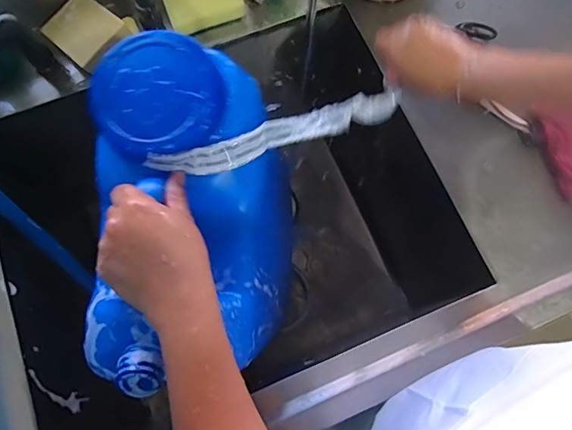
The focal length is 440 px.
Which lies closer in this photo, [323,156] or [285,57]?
[285,57]

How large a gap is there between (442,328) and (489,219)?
0.148m

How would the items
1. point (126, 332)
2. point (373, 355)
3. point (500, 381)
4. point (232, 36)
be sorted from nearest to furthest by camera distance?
point (500, 381) < point (126, 332) < point (373, 355) < point (232, 36)

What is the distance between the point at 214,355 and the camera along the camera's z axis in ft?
1.042

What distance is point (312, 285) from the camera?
87.0 cm

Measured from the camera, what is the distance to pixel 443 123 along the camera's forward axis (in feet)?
1.831

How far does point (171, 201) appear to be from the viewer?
37.3 cm

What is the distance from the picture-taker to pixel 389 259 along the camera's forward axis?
2.816 feet

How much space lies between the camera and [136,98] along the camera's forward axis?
1.272ft

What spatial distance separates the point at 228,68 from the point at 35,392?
40.5 centimetres

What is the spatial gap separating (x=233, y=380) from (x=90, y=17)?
48.2cm

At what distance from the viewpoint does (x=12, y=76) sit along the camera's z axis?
56.5cm

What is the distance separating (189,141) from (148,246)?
0.104m

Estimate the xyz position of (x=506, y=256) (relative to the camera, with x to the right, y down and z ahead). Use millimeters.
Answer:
(260, 49, 519)

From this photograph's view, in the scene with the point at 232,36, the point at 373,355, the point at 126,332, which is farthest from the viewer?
the point at 232,36

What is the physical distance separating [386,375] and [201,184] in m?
0.284

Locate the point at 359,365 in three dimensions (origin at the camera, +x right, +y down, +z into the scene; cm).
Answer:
(8.0, 16.5, 48.2)

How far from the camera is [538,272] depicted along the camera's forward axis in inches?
20.32

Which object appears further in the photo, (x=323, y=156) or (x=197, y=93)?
(x=323, y=156)

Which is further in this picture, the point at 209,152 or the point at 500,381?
the point at 209,152

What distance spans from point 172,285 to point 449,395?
25.1 cm

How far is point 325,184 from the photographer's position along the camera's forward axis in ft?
2.942

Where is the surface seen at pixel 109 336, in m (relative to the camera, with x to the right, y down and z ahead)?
(-0.149, 0.103, 0.368)
